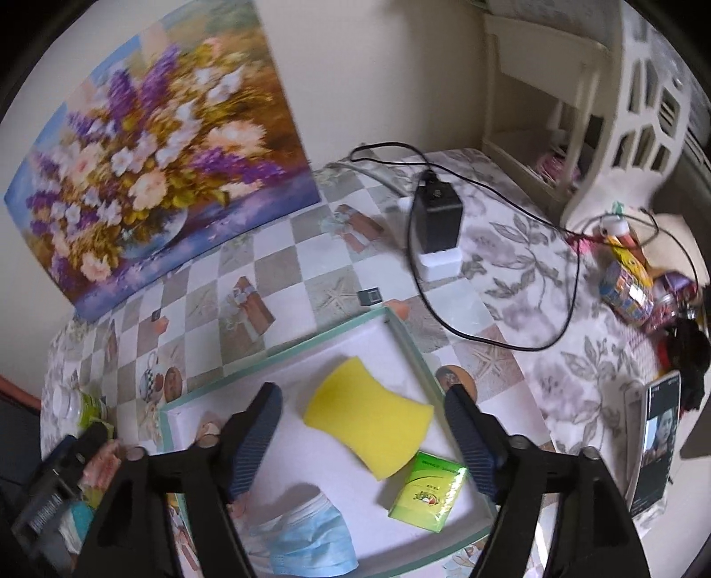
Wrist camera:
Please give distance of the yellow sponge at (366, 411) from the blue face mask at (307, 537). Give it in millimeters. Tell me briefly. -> Roughly 125 mm.
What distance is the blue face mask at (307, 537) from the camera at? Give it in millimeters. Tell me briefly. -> 166 mm.
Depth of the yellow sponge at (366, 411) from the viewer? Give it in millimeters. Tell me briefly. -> Somewhere near 213 mm.
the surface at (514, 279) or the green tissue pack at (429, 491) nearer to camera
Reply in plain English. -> The green tissue pack at (429, 491), by the look of it.
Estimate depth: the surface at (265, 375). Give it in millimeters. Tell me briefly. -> Maybe 270 mm.
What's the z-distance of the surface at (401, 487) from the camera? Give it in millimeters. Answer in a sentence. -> It's about 205 mm away.
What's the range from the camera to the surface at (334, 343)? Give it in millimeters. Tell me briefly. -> 273 mm.
